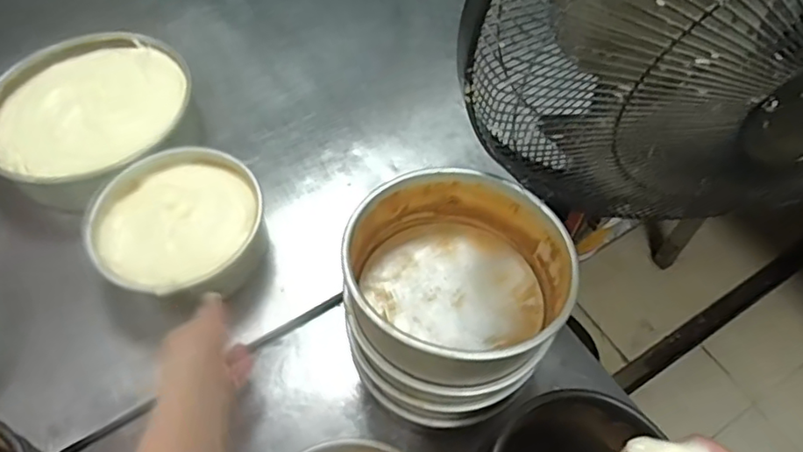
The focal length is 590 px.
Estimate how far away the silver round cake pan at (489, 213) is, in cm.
50.8
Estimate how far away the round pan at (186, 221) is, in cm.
68.8
